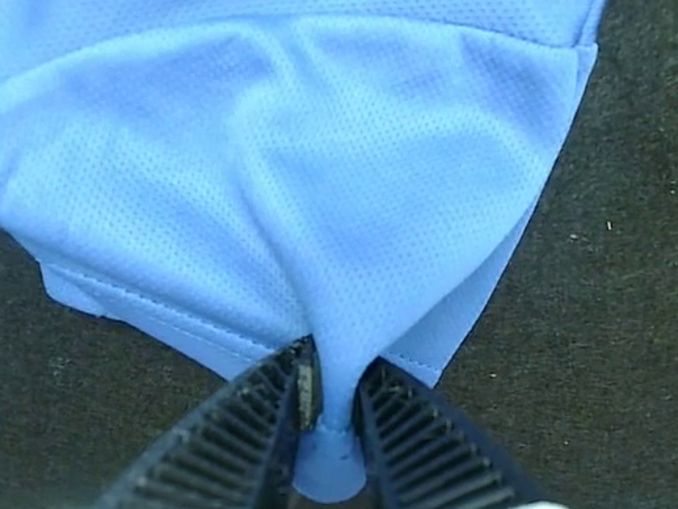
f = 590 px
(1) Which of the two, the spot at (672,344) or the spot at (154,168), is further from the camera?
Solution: The spot at (672,344)
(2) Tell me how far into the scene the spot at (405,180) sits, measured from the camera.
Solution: 134mm
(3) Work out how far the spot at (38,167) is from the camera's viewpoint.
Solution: 141mm
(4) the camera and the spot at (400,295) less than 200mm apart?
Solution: Yes
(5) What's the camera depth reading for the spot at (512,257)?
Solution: 160mm
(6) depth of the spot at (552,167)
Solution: 150mm
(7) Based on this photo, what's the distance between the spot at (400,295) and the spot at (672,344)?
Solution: 90mm
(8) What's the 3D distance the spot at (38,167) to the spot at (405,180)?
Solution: 86mm
